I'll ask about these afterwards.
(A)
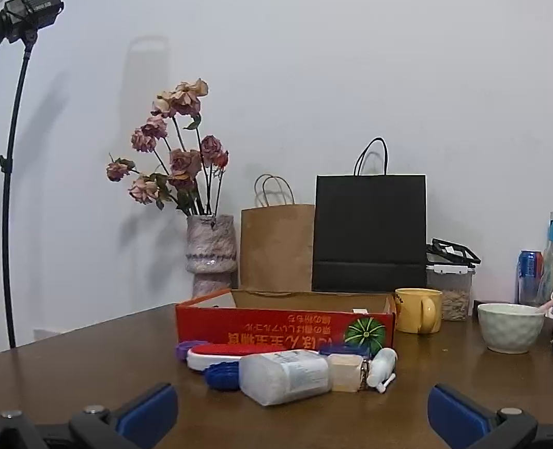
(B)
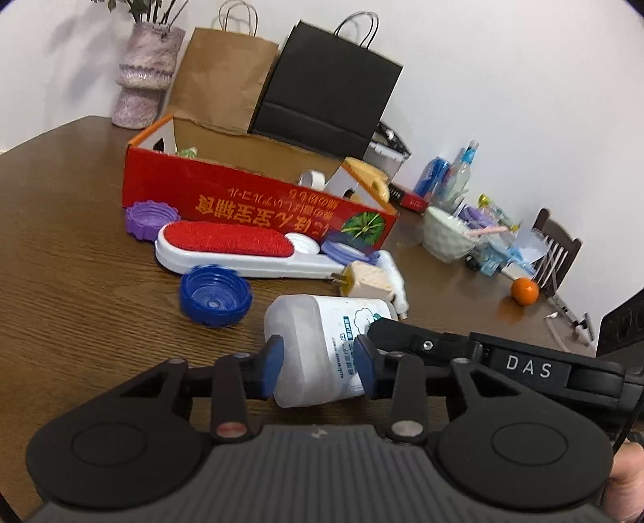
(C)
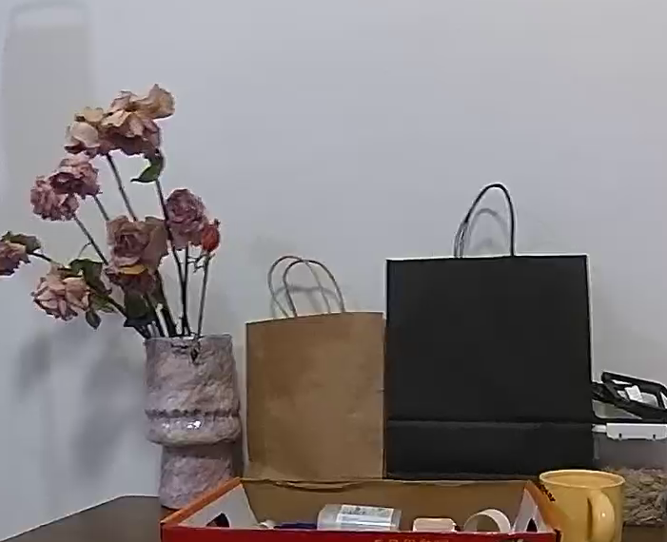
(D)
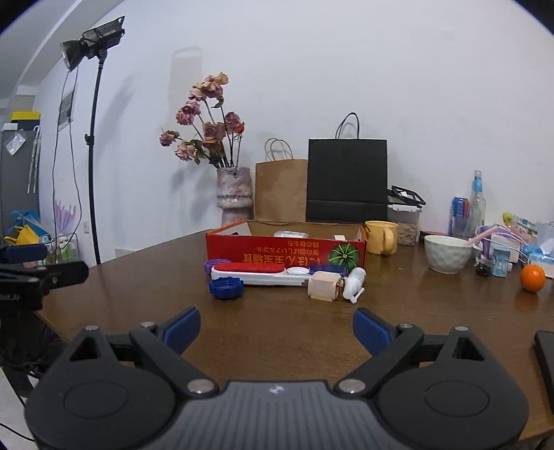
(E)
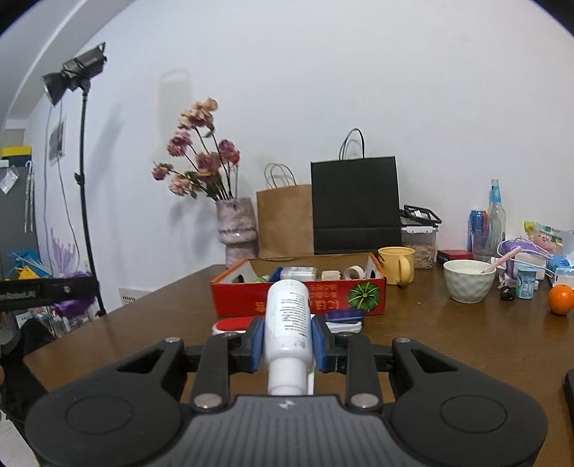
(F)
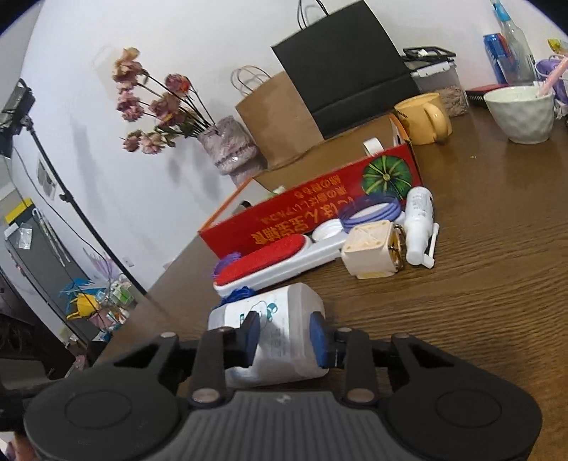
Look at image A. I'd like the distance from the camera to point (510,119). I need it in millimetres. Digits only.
843
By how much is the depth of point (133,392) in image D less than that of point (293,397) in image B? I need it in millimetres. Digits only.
93
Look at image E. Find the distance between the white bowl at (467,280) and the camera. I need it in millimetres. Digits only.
421
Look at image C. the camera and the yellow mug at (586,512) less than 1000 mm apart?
Yes.
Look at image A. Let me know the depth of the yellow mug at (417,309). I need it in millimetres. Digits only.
664
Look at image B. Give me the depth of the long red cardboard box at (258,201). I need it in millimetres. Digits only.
313
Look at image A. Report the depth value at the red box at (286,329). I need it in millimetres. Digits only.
527
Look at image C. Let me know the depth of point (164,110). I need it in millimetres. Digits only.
797
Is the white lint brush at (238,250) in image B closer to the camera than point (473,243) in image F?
No.
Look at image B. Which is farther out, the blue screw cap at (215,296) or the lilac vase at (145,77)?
lilac vase
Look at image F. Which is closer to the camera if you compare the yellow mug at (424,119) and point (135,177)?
yellow mug at (424,119)
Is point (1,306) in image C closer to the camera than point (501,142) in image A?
No.
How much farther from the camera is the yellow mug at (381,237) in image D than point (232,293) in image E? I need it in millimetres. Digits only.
119
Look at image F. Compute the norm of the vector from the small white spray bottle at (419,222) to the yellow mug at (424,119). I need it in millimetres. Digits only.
285
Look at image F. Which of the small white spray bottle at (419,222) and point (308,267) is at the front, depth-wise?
small white spray bottle at (419,222)
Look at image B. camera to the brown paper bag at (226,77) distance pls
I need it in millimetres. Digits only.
529
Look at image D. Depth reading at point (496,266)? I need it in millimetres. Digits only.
437
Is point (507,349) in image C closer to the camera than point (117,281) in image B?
No.
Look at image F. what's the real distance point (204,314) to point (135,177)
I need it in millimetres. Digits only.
1036
